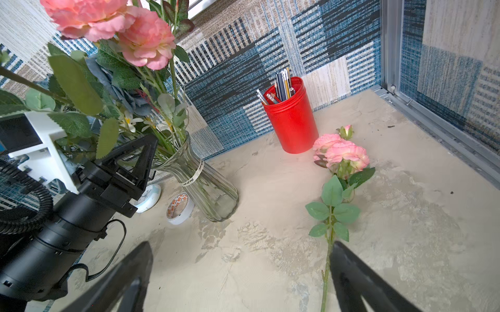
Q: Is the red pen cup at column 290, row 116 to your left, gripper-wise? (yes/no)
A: no
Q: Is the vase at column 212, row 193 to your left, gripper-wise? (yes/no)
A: yes
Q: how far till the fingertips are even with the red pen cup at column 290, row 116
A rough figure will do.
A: about 34 cm
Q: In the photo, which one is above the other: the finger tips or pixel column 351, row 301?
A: the finger tips
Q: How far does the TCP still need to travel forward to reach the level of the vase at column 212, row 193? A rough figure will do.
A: about 26 cm
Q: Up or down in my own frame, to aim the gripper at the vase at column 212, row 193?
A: down
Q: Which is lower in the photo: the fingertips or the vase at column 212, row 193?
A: the fingertips
